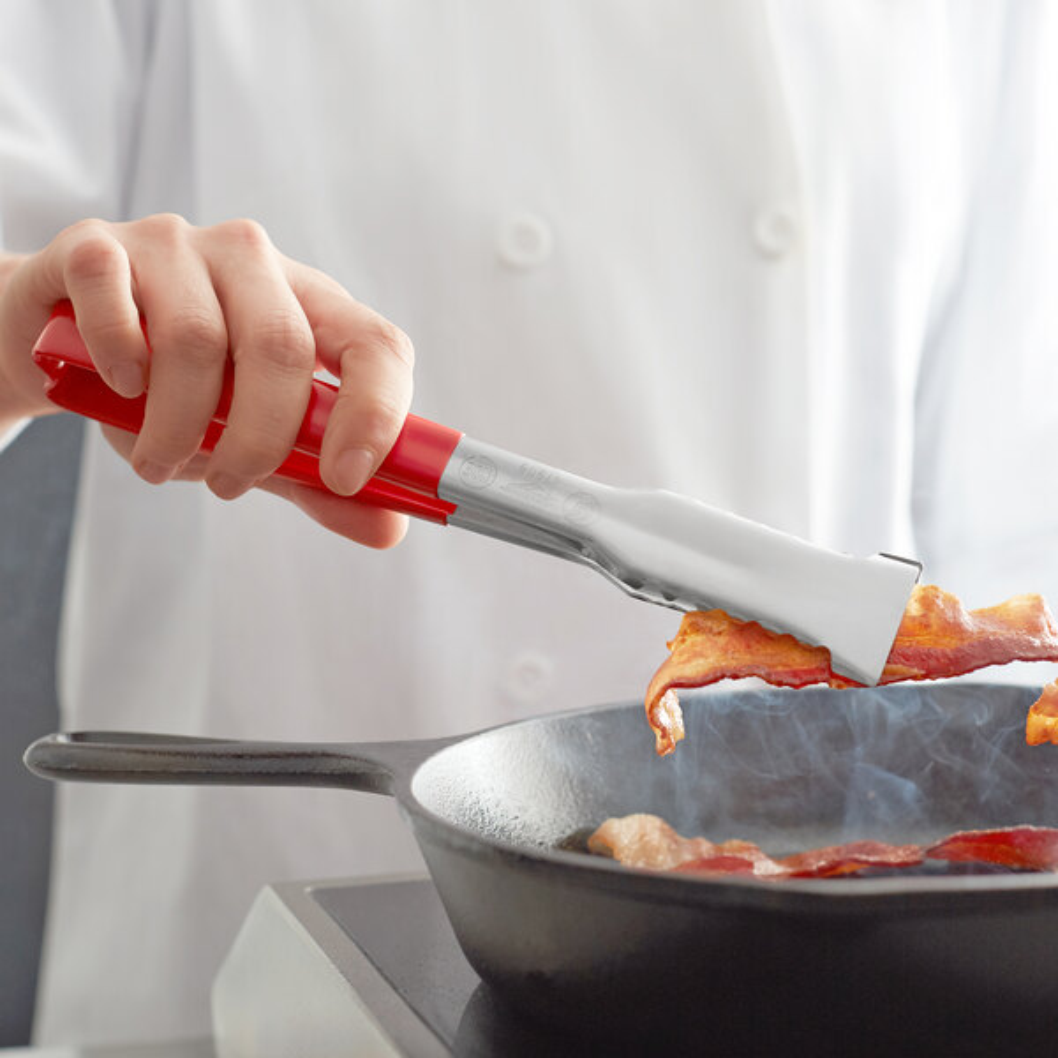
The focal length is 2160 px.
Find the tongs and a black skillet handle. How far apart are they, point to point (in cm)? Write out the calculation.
Tongs: at (570, 521), depth ≈ 55.7 cm
Black skillet handle: at (226, 760), depth ≈ 57.0 cm
Offset across the image ≈ 11.0 cm
Depth offset = 57.0 − 55.7 = 1.3 cm
Total distance = √(offset across the image² + depth offset²) = √(11.0² + 1.3²) = 11.1 cm
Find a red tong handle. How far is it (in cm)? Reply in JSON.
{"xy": [302, 464], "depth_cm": 61.5}
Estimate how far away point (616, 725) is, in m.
0.646
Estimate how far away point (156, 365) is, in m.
0.578
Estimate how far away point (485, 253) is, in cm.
80.2
